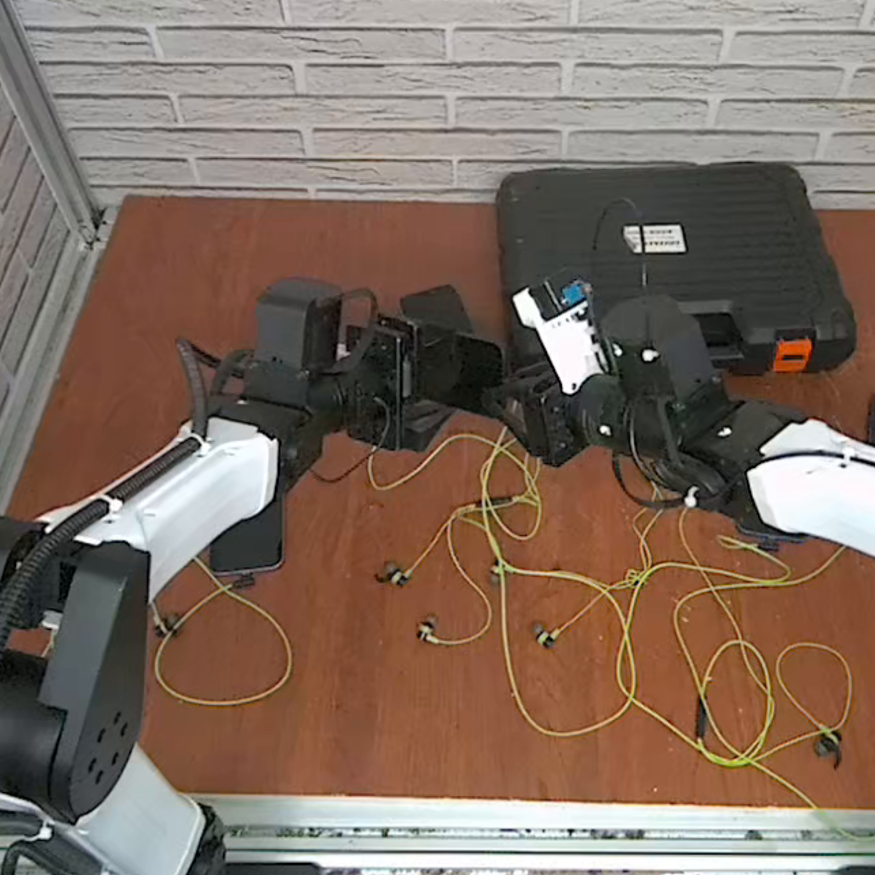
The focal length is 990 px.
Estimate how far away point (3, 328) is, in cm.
109.5
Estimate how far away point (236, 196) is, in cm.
123.4
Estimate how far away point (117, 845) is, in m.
0.555
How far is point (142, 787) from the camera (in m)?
0.580
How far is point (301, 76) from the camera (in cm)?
111.9
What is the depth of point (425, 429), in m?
0.838
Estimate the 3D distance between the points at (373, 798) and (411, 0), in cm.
76.8
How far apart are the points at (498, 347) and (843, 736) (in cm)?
44.6
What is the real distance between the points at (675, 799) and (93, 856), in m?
0.464
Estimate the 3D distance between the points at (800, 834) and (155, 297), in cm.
87.0
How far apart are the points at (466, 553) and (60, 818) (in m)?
0.518
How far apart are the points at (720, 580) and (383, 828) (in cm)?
37.1
